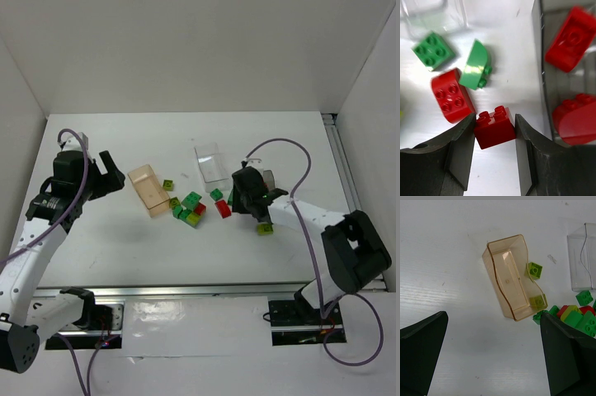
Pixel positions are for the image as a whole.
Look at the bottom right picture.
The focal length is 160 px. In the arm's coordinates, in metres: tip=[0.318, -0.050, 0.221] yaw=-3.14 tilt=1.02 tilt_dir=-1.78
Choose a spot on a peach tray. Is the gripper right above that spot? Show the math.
Peach tray: at (507, 275)
Going straight down, the gripper lands at: (463, 314)
Gap right in the image ≈ 0.099 m
Gap up in the image ≈ 0.091 m
Image right, in the arm's axes = (cos(yaw), sin(yaw)) = (cos(-3.14), sin(-3.14)) = (-1.000, -0.002)
Image up, in the arm's axes = (-sin(yaw), cos(yaw)) = (0.002, -1.000)
Move = gap right × image right + gap up × image up = 0.099 × (-1.000, -0.002) + 0.091 × (0.002, -1.000) = (-0.099, -0.091) m
New position = tip + move = (0.318, -0.050) + (-0.099, -0.091) = (0.219, -0.141) m
Length of the move = √((-0.099)² + (-0.091)²) = 0.134 m
Lined up (within 0.02 m)? 0.134 ≥ 0.02, so no
